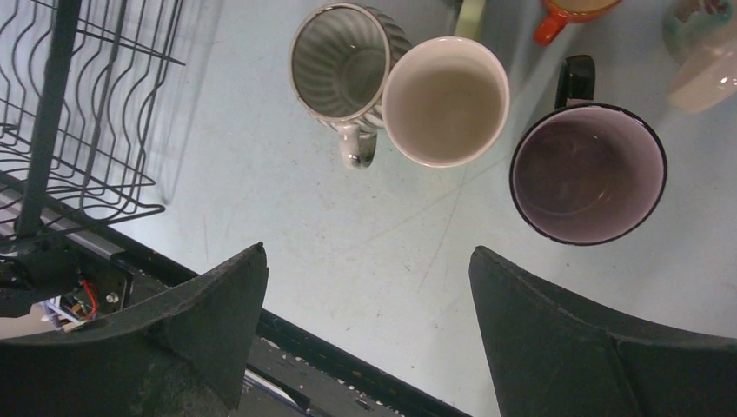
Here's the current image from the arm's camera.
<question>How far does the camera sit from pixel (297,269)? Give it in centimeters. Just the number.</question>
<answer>40.5</answer>
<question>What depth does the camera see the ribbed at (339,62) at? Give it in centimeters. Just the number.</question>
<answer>34.5</answer>
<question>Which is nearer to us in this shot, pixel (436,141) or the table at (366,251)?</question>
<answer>pixel (436,141)</answer>
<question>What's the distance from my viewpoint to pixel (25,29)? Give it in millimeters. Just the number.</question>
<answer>480</answer>
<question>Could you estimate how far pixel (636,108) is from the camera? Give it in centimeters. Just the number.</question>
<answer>29.2</answer>
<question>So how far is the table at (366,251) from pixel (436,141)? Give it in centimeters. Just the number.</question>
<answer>14.8</answer>
